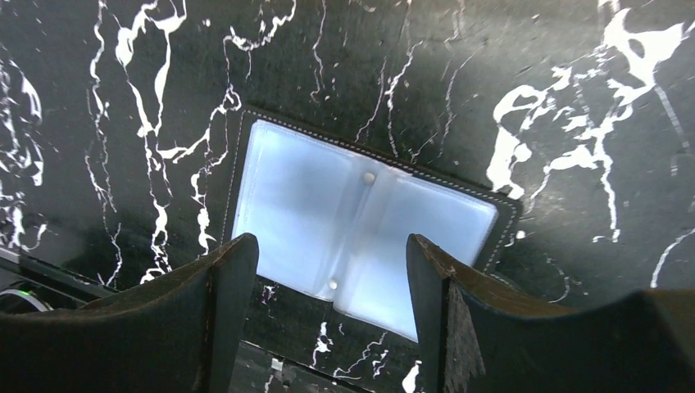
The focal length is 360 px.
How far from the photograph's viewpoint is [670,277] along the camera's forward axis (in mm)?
173

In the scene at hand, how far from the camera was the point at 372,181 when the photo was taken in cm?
18.8

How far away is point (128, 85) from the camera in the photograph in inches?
8.35

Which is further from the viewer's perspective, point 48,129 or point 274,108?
point 48,129

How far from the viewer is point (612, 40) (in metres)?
0.147

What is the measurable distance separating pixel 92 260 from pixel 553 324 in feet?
1.060

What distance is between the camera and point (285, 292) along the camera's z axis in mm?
236

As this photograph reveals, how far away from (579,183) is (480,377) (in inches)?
5.39

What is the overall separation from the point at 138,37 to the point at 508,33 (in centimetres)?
19.6

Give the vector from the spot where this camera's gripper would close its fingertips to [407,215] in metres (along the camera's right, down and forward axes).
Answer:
(0.039, -0.009, 0.038)

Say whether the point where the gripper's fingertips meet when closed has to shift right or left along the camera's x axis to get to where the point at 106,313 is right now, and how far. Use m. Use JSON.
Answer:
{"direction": "left", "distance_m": 0.037}

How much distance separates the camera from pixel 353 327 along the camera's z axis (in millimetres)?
232

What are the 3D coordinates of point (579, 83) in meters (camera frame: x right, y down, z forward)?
(0.102, -0.051, 0.155)

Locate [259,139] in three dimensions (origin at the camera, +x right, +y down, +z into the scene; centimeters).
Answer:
(-4.9, -3.3, 19.5)

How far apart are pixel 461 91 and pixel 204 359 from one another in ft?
0.496

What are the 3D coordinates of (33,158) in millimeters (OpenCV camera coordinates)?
(-226, -30, 253)

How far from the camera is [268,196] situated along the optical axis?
0.668ft

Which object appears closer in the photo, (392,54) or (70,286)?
(392,54)

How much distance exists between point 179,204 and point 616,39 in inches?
9.84

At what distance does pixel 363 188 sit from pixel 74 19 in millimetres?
197

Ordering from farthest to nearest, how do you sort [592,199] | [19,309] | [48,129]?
[19,309], [48,129], [592,199]

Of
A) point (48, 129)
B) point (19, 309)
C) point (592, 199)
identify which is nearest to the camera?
point (592, 199)

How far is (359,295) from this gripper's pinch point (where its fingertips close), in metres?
0.075

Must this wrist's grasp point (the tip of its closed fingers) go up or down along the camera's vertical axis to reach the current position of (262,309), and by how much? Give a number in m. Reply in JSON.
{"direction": "down", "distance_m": 0.058}

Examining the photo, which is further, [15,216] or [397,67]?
[15,216]

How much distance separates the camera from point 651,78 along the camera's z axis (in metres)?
0.148

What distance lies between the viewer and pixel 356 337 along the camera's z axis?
0.769 ft
